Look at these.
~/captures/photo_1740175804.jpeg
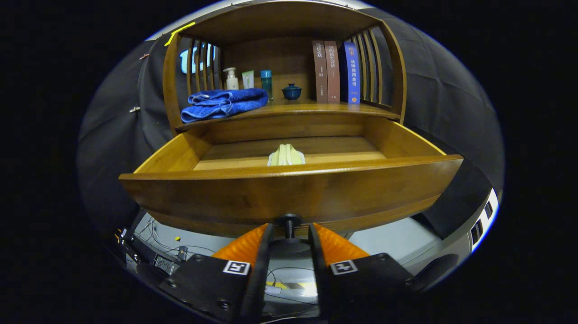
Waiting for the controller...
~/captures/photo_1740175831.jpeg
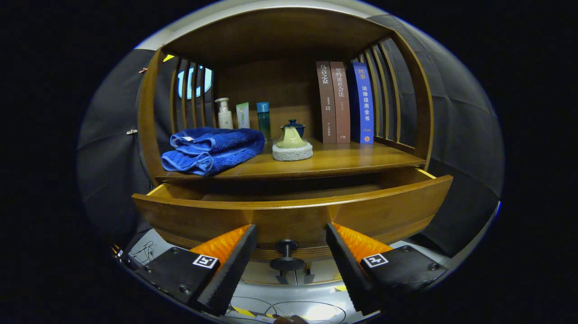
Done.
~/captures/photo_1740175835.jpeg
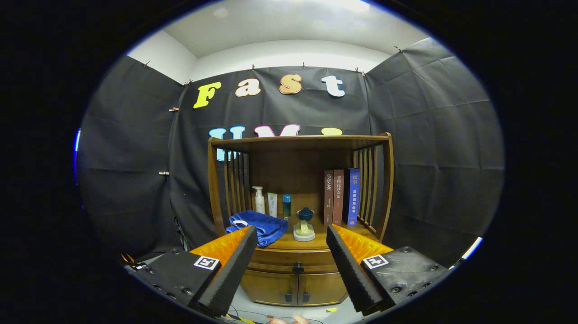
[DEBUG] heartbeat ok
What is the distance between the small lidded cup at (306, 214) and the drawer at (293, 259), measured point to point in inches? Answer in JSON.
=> {"answer_in": 10.1}
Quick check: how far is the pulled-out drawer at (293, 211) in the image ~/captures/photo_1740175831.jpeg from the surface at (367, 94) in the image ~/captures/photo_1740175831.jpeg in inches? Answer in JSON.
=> {"answer_in": 14.3}
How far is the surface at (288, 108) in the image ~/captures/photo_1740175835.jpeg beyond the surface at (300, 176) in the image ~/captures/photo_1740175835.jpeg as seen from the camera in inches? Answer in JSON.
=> {"answer_in": 13.9}
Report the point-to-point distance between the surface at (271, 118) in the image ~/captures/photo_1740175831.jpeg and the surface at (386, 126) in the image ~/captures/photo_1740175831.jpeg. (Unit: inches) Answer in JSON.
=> {"answer_in": 14.7}
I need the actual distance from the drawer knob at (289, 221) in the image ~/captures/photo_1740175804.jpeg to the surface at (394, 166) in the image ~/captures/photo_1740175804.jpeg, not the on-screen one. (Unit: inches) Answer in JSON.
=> {"answer_in": 4.5}
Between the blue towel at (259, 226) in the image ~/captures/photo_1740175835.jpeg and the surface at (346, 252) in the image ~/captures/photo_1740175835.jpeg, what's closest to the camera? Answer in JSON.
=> {"answer": "surface at (346, 252) in the image ~/captures/photo_1740175835.jpeg"}
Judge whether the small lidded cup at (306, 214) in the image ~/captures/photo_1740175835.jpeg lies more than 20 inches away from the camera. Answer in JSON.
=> {"answer": true}
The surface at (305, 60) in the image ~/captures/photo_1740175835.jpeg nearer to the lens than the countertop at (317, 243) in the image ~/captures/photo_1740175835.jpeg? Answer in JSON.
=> {"answer": false}
